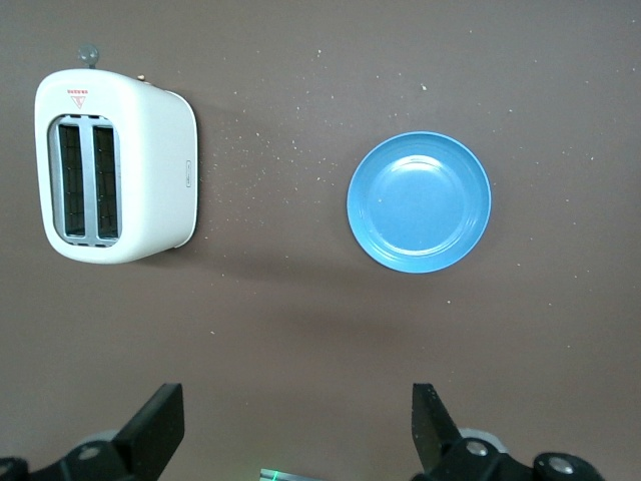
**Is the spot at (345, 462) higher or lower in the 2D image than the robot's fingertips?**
lower

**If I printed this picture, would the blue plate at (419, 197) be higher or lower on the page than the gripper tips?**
higher

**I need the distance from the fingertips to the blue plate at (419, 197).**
43.8 cm

